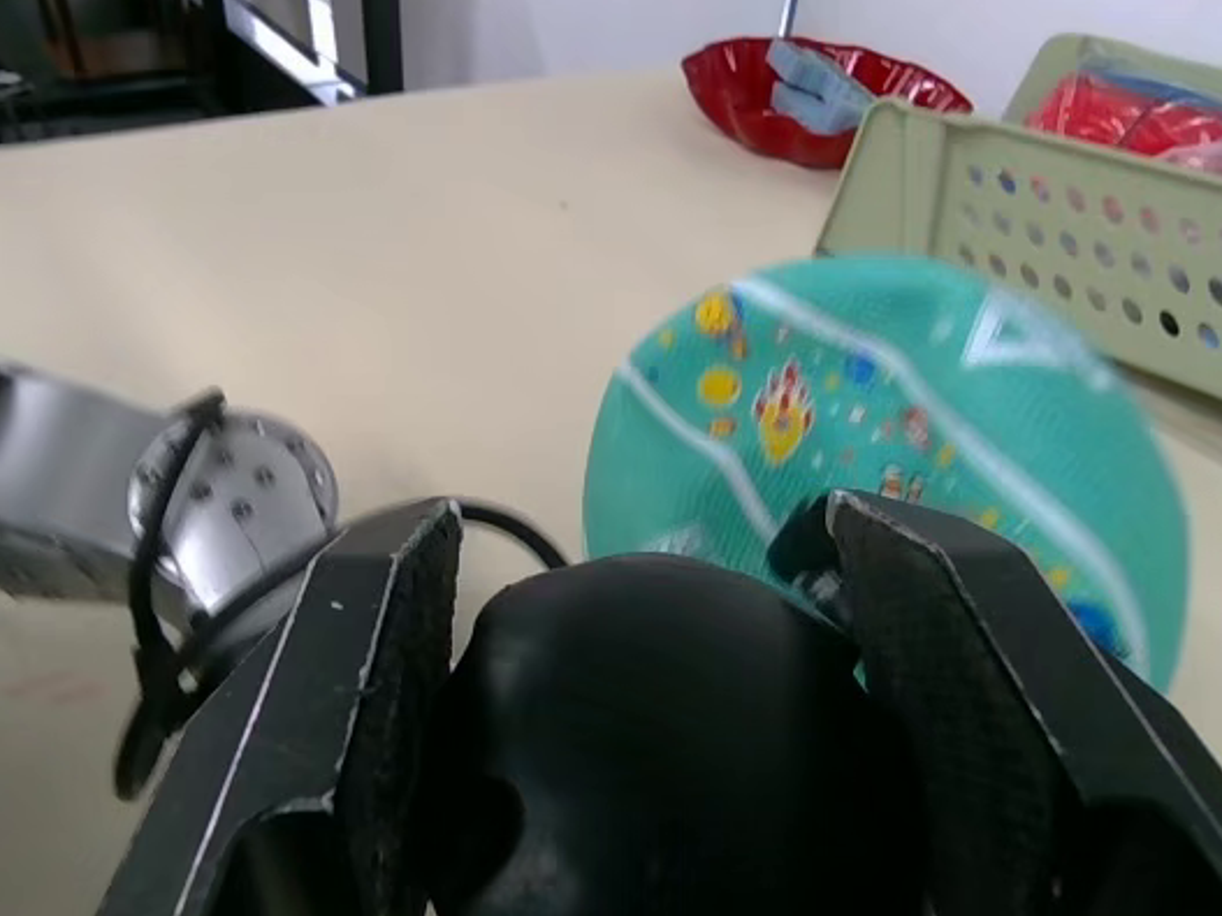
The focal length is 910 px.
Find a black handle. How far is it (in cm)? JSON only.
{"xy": [648, 778], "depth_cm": 6.9}
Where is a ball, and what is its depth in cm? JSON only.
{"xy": [907, 434], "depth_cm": 24.0}
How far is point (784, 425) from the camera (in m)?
0.266
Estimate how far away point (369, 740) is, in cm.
6.2
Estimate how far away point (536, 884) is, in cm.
6.6
